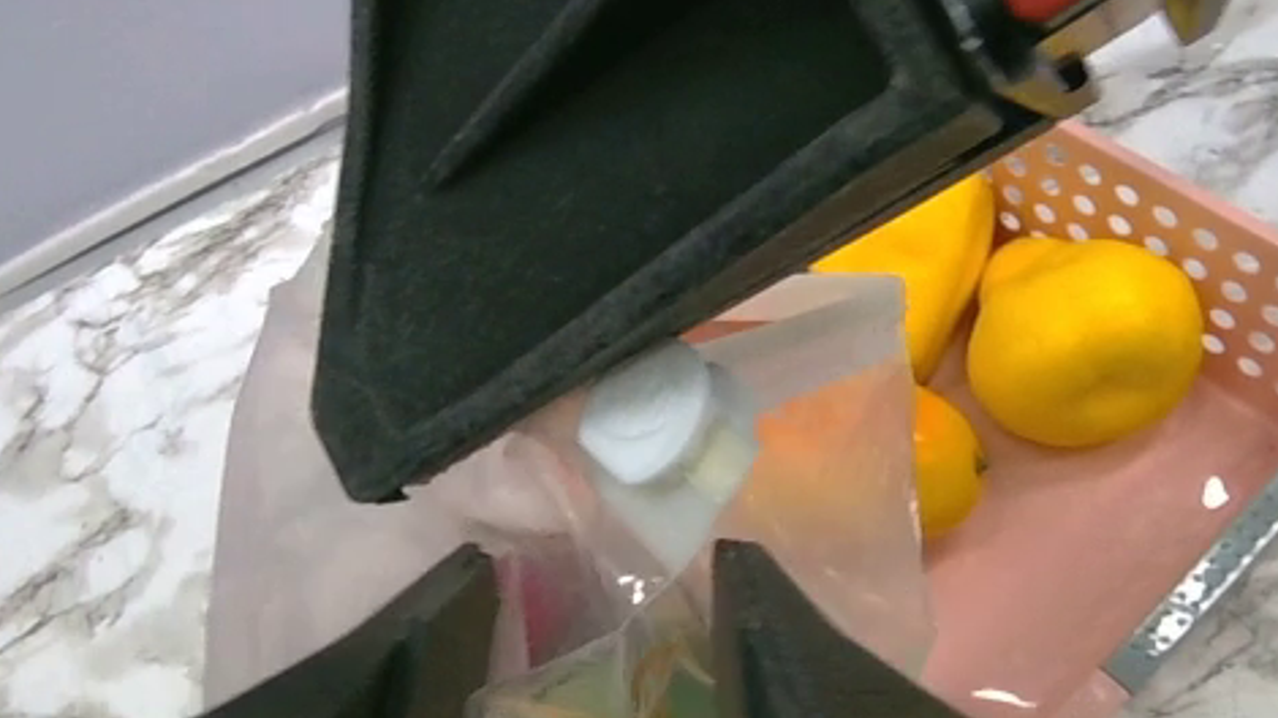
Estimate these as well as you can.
the yellow fruit at x=1089, y=330 width estimate - 2.8 inches
Euclidean the basket at x=1094, y=556–the yellow fruit at x=1089, y=330 - 3.3 inches
depth to the basket at x=1094, y=556 - 14.8 inches
